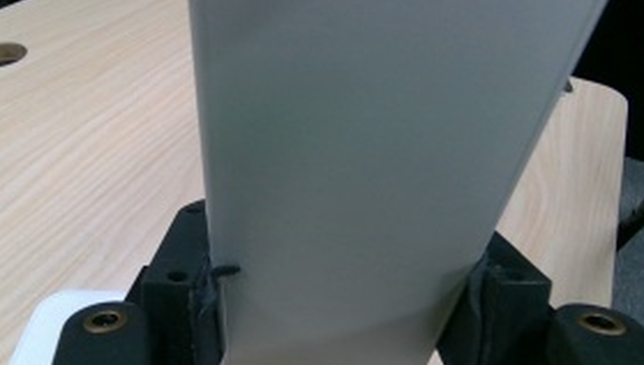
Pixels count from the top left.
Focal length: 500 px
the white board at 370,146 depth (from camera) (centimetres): 7
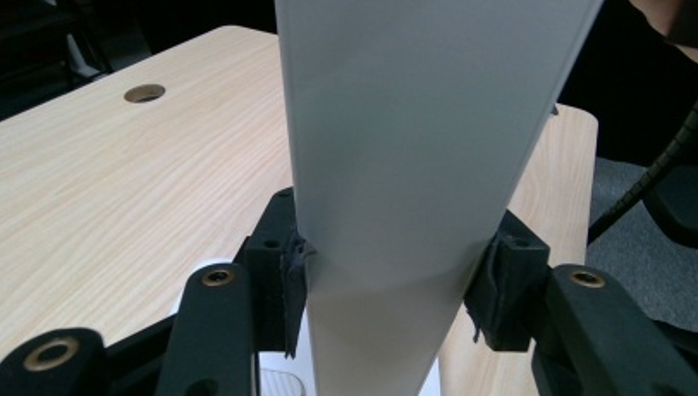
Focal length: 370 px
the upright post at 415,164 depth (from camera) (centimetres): 7
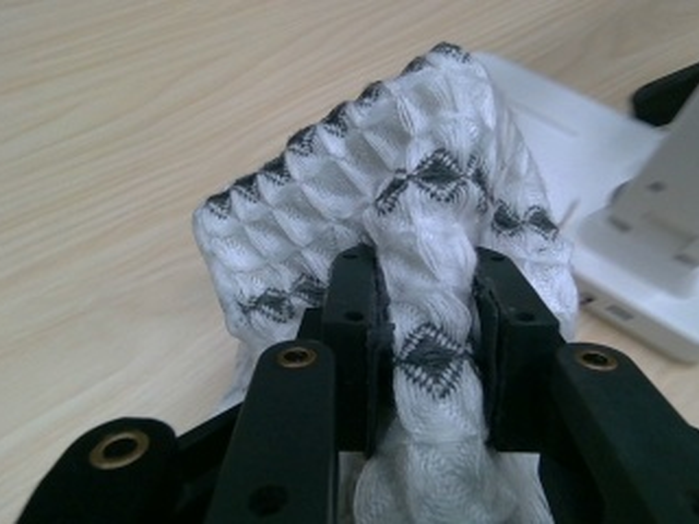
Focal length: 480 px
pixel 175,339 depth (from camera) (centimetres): 17
